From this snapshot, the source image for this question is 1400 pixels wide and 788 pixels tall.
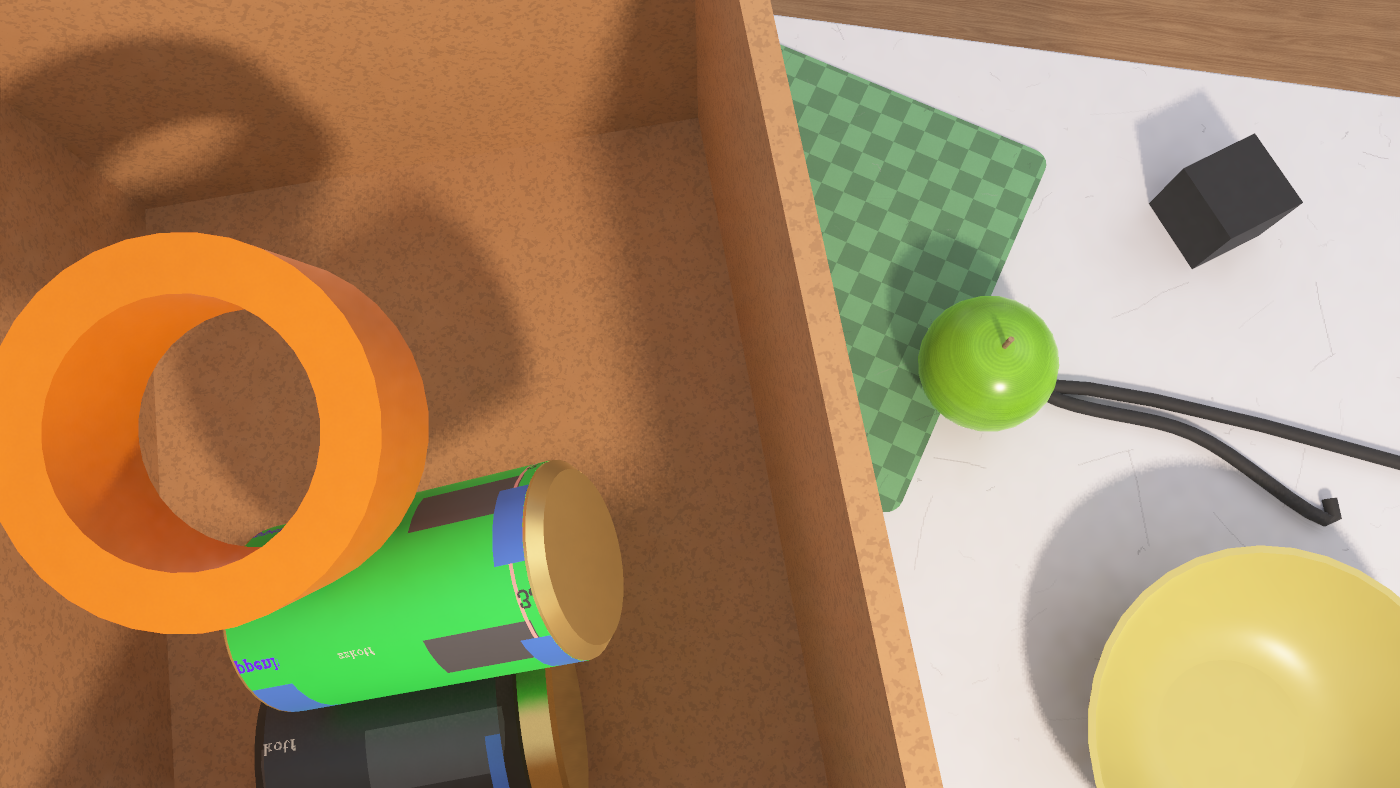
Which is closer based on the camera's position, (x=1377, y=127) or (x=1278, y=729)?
(x=1278, y=729)

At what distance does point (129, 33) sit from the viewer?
0.389 metres

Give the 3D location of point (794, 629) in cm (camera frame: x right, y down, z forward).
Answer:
(4.3, 10.6, 46.5)

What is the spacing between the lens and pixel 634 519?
1.566ft

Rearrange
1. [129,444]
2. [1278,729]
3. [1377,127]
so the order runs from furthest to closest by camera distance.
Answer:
[1377,127], [1278,729], [129,444]

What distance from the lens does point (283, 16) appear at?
1.295ft

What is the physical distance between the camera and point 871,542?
25.8cm

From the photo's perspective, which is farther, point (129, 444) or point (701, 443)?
point (701, 443)

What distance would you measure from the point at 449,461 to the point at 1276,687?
1.275 feet

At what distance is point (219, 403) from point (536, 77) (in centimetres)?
21.7

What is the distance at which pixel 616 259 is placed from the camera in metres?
0.508

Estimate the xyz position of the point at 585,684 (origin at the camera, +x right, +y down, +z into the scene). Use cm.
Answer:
(-5.1, 13.0, 46.0)

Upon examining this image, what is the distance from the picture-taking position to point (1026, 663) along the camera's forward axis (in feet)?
1.527

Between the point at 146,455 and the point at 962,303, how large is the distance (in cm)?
38.1

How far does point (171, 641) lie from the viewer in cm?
46.6

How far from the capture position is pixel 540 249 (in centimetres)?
51.0

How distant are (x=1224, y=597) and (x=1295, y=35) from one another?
1.336 metres
